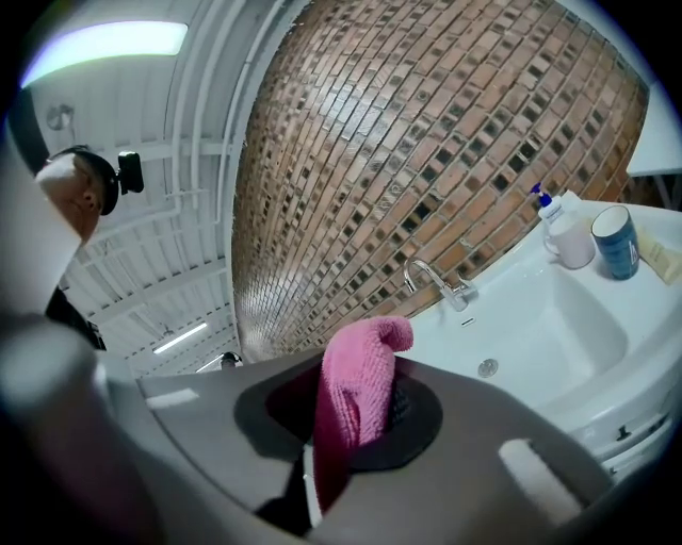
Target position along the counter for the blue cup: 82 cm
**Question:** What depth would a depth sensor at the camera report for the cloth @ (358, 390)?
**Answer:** Around 7.3 cm

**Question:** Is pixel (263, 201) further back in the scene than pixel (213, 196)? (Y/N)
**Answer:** N

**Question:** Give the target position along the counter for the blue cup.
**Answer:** The target position for the blue cup is 82 cm along the counter.

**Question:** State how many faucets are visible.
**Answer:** One faucet

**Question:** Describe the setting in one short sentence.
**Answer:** It is a washing area with a white sink against a brick wall.

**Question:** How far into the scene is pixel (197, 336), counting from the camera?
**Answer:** Around 300.9 cm

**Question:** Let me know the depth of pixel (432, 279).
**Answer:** Around 55.0 cm

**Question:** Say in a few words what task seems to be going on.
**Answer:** Wiping a bathroom sink

